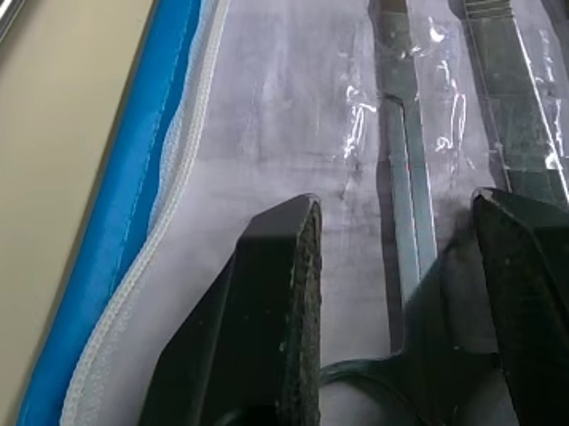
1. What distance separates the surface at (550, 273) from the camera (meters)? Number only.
0.069
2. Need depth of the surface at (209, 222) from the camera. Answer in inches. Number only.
4.2
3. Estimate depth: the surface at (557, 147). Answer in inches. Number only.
4.3
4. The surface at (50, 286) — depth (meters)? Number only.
0.113
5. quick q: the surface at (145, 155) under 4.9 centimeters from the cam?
No.
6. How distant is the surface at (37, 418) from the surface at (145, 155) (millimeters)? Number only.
44
